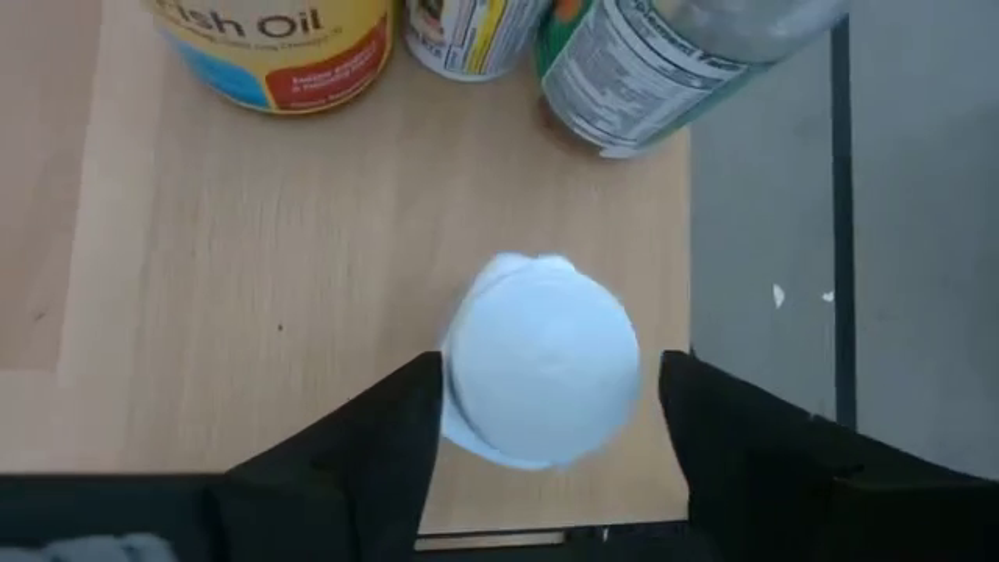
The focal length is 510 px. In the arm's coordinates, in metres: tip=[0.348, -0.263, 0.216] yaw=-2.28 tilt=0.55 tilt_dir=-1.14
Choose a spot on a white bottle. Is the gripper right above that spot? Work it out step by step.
White bottle: pixel (540, 361)
Going straight down, the gripper lands at: (550, 369)
Offset right in the image: about -0.006 m
Offset up in the image: about 0.002 m
Image right, in the arm's axes = (cos(yaw), sin(yaw)) = (cos(-2.28), sin(-2.28)) = (-0.651, -0.759)
Image up, in the arm's axes = (-sin(yaw), cos(yaw)) = (0.759, -0.651)
Move = offset right * image right + offset up * image up = -0.006 * (-0.651, -0.759) + 0.002 * (0.759, -0.651) = (0.005, 0.003) m
Target = tip + move = (0.348, -0.263) + (0.005, 0.003) = (0.353, -0.260) m
Distance to move = sqrt(0.005^2 + 0.003^2) = 0.006 m
Lined up (within 0.02 m)? 0.006 < 0.02, so yes
